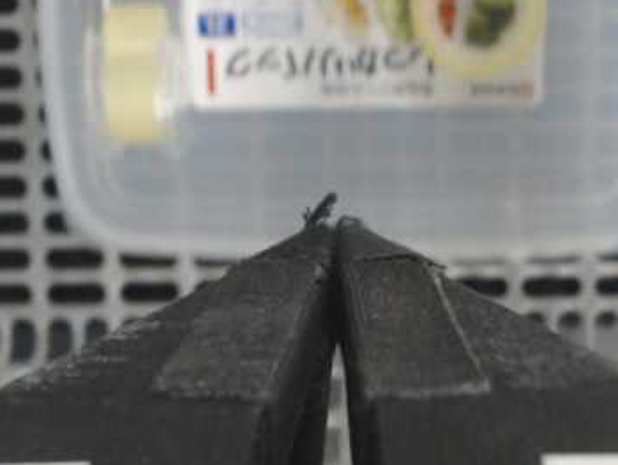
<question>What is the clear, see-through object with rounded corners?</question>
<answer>a plastic container</answer>
<question>How much distance separates the camera from the spot @ (136, 80), in centimeters? Use a full sentence.</question>
<answer>The distance between the lens and the spot @ (136, 80) is 32.6 cm.</answer>
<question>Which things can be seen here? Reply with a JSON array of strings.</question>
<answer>["black gripper fingers", "clear plastic container", "printed label with food pictures", "pale yellow piece on the container", "light grey surface with rows of slots"]</answer>
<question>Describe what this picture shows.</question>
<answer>Two worn black gripper fingers meet in front of a clear plastic container with a printed label, which sits on a light grey slotted surface.</answer>
<question>How long would a straight line from point (241, 221) to the spot @ (136, 80) be, in centimeters? Use a full sentence.</question>
<answer>Taking depth into account, point (241, 221) and the spot @ (136, 80) are 6.8 cm apart.</answer>
